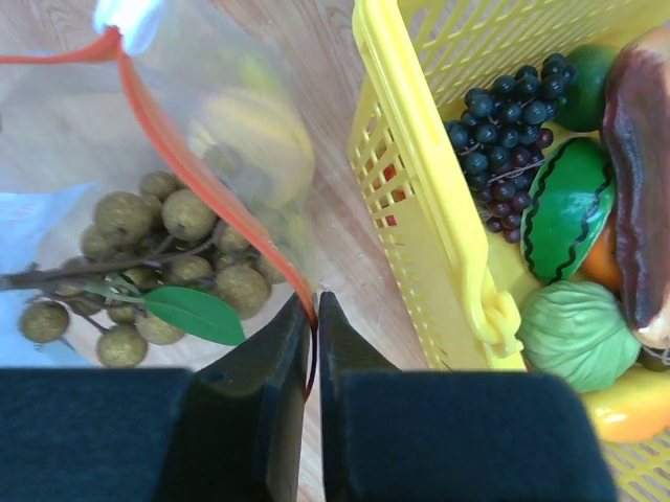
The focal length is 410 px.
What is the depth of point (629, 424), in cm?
37.9
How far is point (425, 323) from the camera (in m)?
0.33
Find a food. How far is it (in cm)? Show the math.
Location: (576, 335)
Edges: (547, 286), (603, 388)
Span in pixels = √((603 − 547)² + (388 − 286)²) = 116 px
Physical span ≈ 9.7 cm
Distance from the camera = focal length × physical span / span in pixels = 410 × 9.7 / 116 = 34.3 cm
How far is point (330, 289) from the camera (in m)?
0.39
